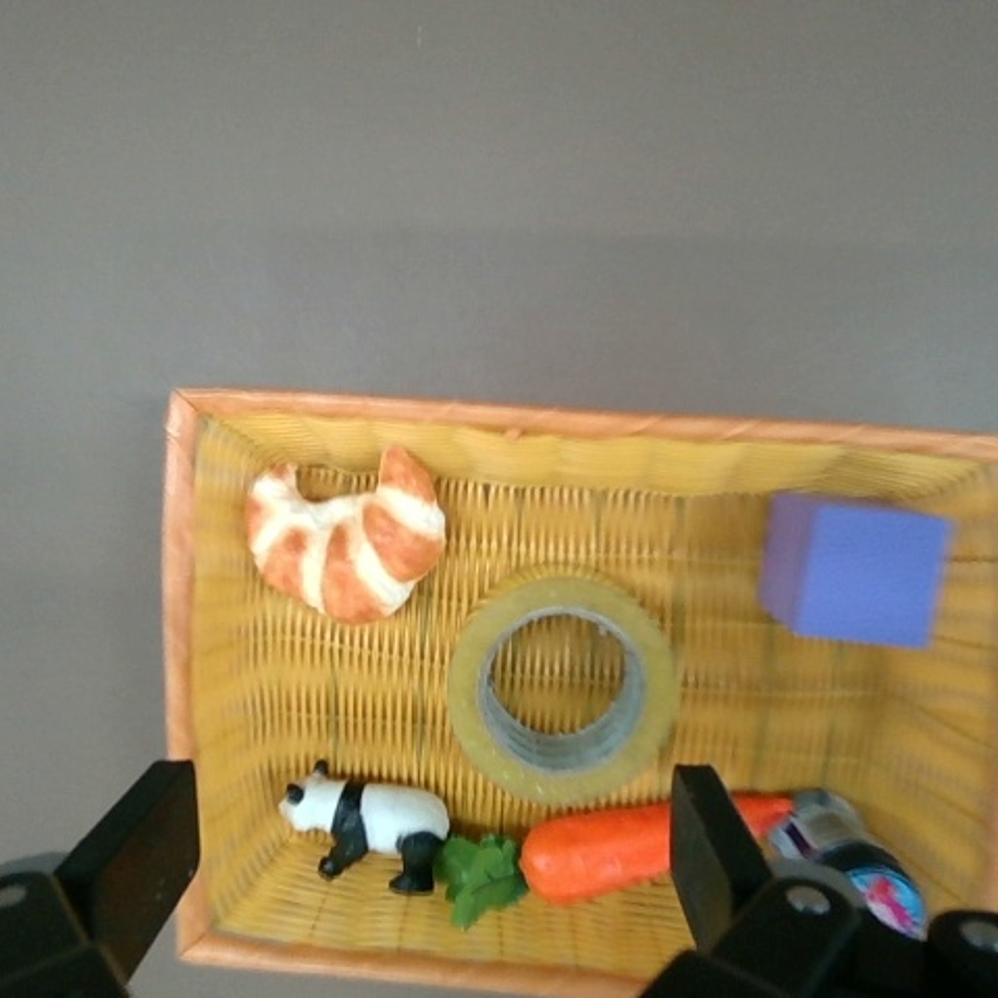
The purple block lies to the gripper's right.
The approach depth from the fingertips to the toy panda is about 244 millimetres.
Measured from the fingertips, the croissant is 233 millimetres away.
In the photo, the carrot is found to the right of the gripper.
